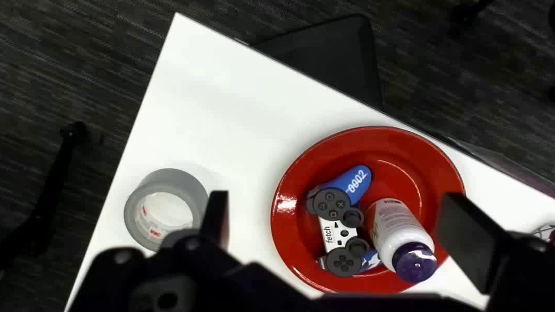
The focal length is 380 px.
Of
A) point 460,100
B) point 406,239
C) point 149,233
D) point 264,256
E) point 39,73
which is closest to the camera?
point 406,239

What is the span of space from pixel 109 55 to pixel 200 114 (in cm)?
87.7

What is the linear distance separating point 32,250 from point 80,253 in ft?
0.524

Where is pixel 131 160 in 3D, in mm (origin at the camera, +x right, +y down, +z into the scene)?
(-197, 6, 509)

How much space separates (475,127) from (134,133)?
1.221 meters

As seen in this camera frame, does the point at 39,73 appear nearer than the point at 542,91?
Yes

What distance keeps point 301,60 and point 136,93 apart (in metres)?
0.550

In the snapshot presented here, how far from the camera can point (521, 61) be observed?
1291mm

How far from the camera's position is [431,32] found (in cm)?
124.7

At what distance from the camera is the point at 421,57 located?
4.165 ft

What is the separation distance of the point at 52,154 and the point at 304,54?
921mm

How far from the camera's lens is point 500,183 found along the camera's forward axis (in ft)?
1.755

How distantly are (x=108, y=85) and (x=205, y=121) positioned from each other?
34.95 inches

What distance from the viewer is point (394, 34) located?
124.3 cm

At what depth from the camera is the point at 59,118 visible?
125.7 cm

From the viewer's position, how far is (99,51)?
119.9 cm

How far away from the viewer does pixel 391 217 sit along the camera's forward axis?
492 mm

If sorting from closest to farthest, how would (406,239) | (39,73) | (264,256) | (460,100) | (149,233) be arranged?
(406,239)
(149,233)
(264,256)
(39,73)
(460,100)

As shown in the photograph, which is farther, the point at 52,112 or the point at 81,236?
the point at 81,236

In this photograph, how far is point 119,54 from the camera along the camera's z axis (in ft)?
3.956

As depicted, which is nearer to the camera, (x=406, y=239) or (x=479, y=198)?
(x=406, y=239)

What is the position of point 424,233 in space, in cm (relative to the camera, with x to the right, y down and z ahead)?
(17.5, 9.3, 46.1)

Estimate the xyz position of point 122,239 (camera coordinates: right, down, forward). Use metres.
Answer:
(-0.225, 0.122, 0.546)
